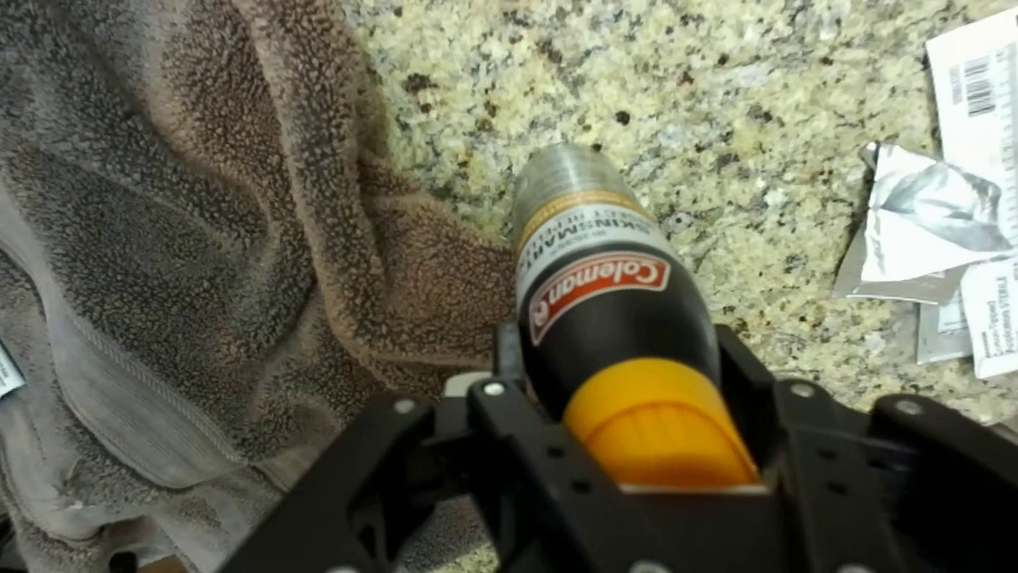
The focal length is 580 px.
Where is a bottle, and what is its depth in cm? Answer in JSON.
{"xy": [616, 329], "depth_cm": 13.1}
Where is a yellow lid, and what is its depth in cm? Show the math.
Pixel: (648, 420)
Edges: (564, 422), (732, 422)
Span in the image = 732 − 564 = 168 px
True span ≈ 3.3 cm
Depth = focal length × true span / span in the image = 580 × 3.3 / 168 = 11.4 cm
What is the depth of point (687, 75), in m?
0.240
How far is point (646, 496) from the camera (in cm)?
9.5
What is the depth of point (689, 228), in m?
0.271
